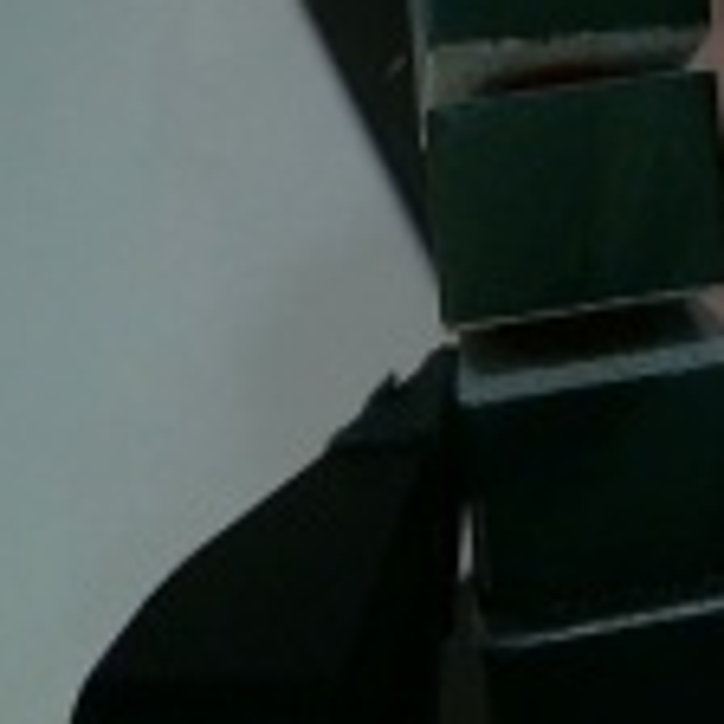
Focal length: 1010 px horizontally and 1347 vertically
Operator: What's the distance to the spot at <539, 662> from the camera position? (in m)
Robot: around 0.109 meters
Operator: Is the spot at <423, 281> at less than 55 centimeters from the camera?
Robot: yep
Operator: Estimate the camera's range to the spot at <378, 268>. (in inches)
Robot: around 10.7 inches
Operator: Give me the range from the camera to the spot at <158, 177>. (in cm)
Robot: around 29.3 centimeters
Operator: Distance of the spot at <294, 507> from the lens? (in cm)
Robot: around 10.1 centimeters
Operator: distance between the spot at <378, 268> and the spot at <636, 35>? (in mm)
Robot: around 167 millimeters
